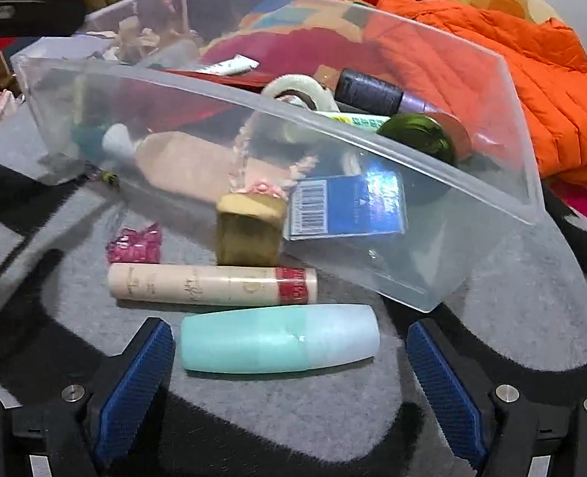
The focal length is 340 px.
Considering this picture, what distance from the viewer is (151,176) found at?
0.151m

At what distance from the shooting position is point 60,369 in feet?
0.342

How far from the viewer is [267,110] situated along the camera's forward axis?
0.091 metres

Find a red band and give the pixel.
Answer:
[296,286]

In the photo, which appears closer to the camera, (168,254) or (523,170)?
(523,170)

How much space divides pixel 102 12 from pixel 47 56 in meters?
0.051

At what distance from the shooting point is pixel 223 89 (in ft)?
0.313

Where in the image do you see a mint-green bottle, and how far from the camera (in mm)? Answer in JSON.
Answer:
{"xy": [278, 346], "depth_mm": 110}

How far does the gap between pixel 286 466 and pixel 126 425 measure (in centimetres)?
5.6

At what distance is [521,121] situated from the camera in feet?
0.353

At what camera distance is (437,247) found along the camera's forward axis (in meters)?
0.104

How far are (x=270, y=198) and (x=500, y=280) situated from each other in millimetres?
123

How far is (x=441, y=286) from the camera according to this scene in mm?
118

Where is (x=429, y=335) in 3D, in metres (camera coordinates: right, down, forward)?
(0.043, 0.031, 0.097)

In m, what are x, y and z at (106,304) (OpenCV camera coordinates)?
(-0.078, 0.028, 0.125)

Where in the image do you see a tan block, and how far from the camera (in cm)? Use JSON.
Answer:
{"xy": [248, 228], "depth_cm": 11.7}

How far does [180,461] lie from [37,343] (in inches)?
3.09

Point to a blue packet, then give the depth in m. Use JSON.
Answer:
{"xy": [349, 204], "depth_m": 0.107}

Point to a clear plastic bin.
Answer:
[458, 179]

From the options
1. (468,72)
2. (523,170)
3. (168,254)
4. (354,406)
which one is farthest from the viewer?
(468,72)

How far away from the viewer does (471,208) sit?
0.085m

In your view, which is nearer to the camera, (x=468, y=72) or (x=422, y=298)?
(x=422, y=298)

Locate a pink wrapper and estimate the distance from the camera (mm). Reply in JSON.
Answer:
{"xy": [136, 245], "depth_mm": 138}
